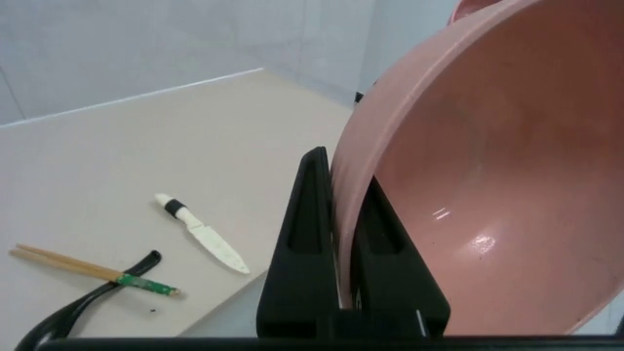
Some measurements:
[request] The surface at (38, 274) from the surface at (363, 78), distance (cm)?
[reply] roughly 137.9 cm
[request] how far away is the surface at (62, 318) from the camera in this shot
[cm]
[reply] Approximately 33.1 cm.
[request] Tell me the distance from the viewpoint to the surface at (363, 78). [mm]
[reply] Approximately 1495 mm.
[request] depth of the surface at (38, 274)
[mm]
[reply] Approximately 395 mm.
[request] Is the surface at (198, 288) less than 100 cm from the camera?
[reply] Yep.
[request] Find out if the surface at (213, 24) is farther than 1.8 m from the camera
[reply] Nope.
